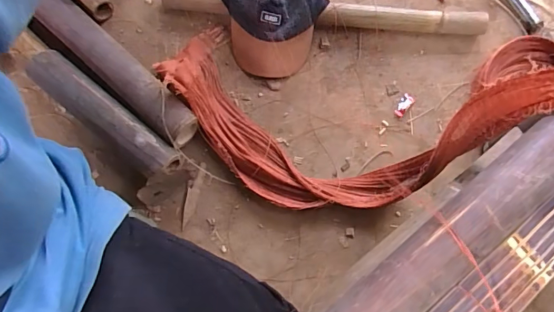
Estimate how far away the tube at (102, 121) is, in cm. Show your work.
Opposite edges: (32, 56), (169, 170)
Real span ≈ 34.0 cm
Span in the image = √((169 - 32)² + (170 - 56)²) = 178 px
Focal length ≈ 410 px
Distance = focal length × real span / span in the image = 410 × 34.0 / 178 = 78.3 cm
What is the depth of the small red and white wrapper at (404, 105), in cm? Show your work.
Opposite edges: (411, 95), (395, 115)
Real span ≈ 5.1 cm
Span in the image = √((411 - 395)² + (115 - 95)²) = 26 px
Distance = focal length × real span / span in the image = 410 × 5.1 / 26 = 80.4 cm
